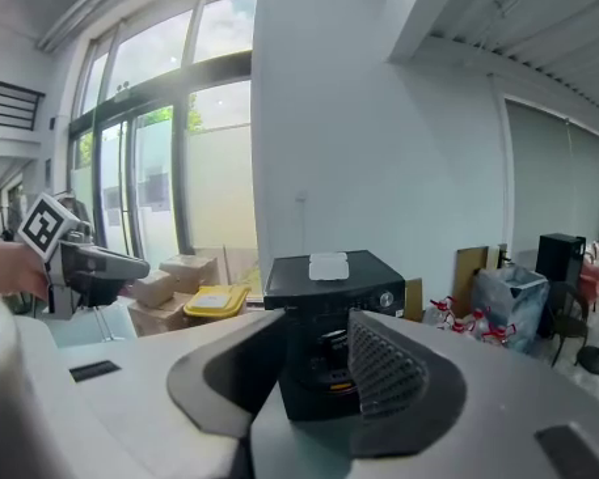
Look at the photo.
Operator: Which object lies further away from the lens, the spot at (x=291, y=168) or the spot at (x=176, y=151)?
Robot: the spot at (x=176, y=151)
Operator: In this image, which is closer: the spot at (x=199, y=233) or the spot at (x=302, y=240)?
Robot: the spot at (x=302, y=240)
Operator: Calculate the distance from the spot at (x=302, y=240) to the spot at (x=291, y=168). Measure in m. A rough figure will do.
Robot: 0.6 m
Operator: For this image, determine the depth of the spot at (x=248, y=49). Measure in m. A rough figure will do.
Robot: 1.5 m
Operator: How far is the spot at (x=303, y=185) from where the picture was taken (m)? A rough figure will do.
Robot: 1.5 m
